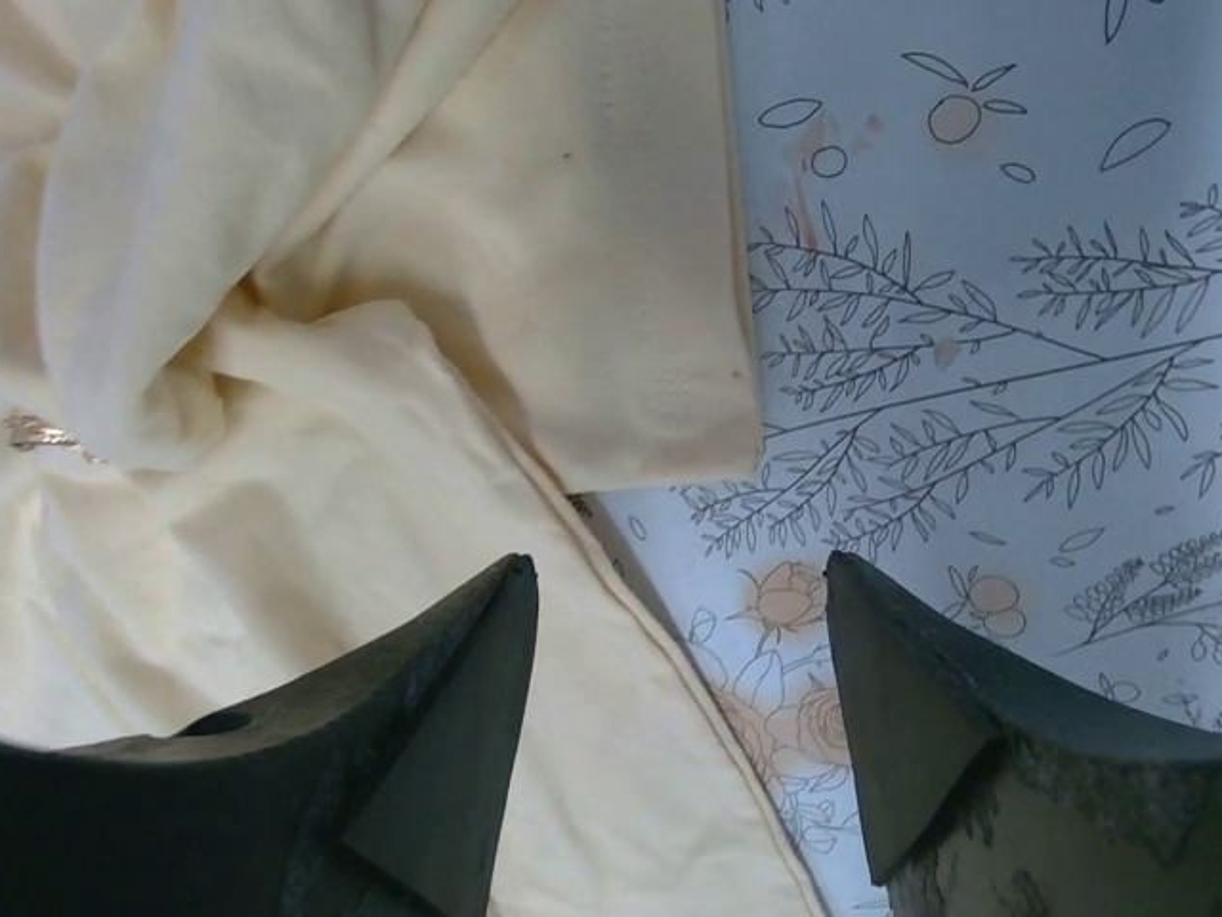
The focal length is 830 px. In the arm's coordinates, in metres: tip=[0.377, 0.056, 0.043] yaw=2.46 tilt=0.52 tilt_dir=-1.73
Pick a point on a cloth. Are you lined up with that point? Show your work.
Cloth: pixel (308, 239)
Spot straight below the gripper: (729, 480)
Offset right in the image ≈ -0.094 m
Offset up in the image ≈ 0.050 m
Image right, in the arm's axes = (cos(yaw), sin(yaw)) = (cos(2.46), sin(2.46)) = (-0.777, 0.630)
Image up, in the arm's axes = (-sin(yaw), cos(yaw)) = (-0.630, -0.777)
Move = offset right · image right + offset up · image up = -0.094 · (-0.777, 0.630) + 0.050 · (-0.630, -0.777) = (0.042, -0.098) m
New position = tip + move = (0.377, 0.056) + (0.042, -0.098) = (0.419, -0.042) m
Length of the move = √(0.042² + (-0.098)²) = 0.107 m
Lined up (within 0.02 m)? 0.107 ≥ 0.02, so no
